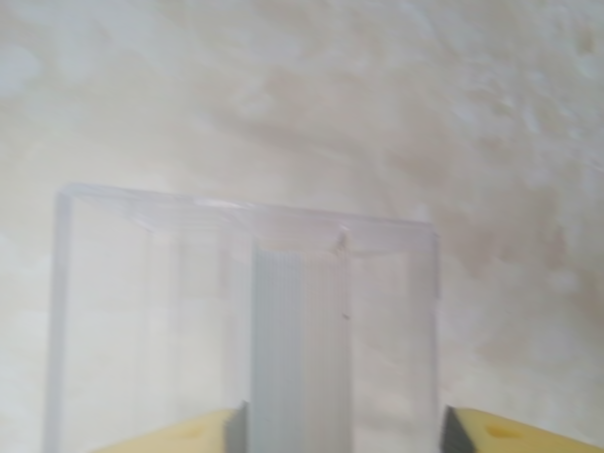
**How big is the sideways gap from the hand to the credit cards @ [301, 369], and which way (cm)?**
Left 1.0 cm.

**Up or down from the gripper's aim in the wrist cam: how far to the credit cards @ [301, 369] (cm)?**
Up 0.3 cm.

